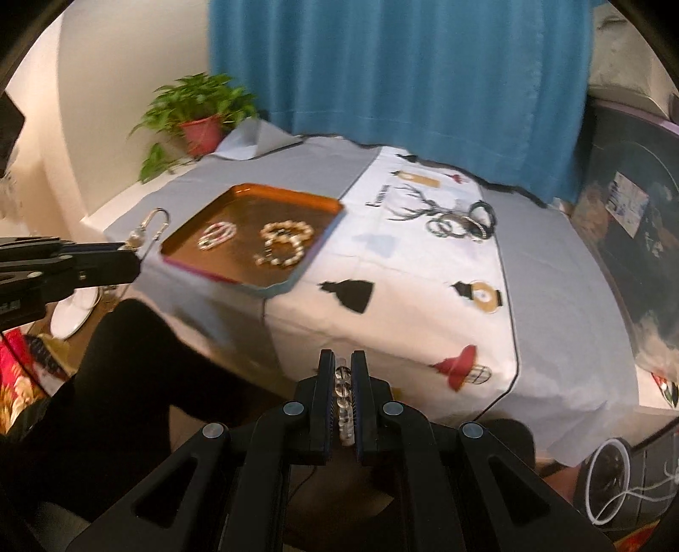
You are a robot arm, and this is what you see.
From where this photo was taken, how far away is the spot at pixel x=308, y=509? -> About 0.501 m
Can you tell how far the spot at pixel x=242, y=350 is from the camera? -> About 0.434 m
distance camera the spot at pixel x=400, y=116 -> About 0.679 m
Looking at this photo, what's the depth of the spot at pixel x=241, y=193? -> About 0.510 m
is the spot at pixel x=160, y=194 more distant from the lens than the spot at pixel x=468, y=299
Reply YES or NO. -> YES
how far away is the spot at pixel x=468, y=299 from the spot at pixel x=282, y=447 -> About 0.329 m
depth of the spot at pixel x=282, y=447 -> About 0.061 m
